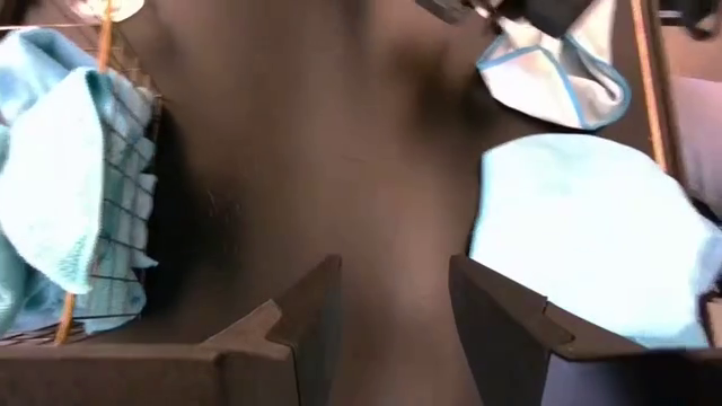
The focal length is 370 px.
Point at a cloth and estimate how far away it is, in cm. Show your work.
Pixel: (549, 74)
Opposite edges: (485, 82), (610, 62)
Apparent size = √((610 - 485)² + (82 - 62)²) = 127 px
Actual size ≈ 11.8 cm
Distance from the camera = focal length · actual size / apparent size = 370 · 11.8 / 127 = 34.4 cm
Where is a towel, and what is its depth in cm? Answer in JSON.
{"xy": [76, 112], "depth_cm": 24.9}
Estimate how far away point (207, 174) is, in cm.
37.1
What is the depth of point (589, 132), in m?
0.367
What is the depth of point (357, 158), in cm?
37.1
